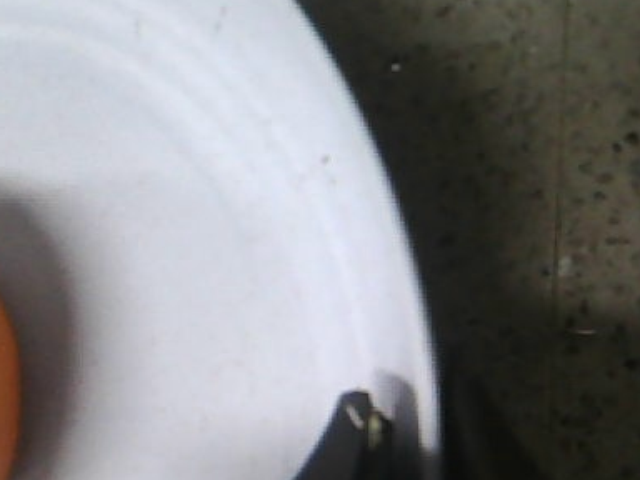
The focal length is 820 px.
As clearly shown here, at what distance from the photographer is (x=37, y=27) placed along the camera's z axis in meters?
0.164

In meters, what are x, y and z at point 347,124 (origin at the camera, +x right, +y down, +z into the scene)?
(0.004, -0.017, 0.123)

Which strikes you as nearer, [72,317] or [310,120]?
[310,120]

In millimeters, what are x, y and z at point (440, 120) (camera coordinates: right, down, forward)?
(21, -21, 142)

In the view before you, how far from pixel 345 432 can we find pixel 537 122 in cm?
6.5

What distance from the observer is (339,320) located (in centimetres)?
13.0

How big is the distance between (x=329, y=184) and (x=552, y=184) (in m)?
0.037

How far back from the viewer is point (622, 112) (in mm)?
130

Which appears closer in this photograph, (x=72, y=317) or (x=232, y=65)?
(x=232, y=65)

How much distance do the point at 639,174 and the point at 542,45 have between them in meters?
0.027

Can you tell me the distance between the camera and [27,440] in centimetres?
15.9

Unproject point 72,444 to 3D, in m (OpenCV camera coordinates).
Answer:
(-0.044, 0.037, 0.155)

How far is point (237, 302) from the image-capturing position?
14.4 centimetres

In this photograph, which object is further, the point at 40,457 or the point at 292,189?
the point at 40,457

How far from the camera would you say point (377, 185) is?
0.119 m

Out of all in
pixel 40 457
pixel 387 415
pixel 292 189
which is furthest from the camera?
pixel 40 457

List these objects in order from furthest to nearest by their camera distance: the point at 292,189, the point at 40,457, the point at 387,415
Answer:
the point at 40,457 > the point at 292,189 > the point at 387,415

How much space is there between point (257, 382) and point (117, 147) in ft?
0.170

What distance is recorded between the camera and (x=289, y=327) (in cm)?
13.8

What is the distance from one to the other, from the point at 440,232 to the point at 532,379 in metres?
0.029

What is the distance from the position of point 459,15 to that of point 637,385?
69 mm

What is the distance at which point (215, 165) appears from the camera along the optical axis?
0.146 meters

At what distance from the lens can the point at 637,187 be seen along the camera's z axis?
0.420ft
